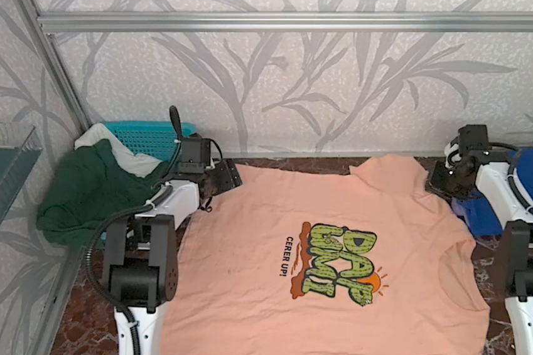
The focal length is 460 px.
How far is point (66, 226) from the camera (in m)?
0.968
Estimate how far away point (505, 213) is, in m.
0.776
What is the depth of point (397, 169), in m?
1.223
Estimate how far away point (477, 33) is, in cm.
102.6
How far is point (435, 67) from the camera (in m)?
1.086
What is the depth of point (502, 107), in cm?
118.0
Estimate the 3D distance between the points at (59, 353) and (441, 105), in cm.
102.4
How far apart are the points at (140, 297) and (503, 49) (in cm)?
93.3
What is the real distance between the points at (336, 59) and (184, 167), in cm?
43.5
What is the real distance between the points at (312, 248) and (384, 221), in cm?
18.9
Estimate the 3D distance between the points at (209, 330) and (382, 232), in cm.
44.8
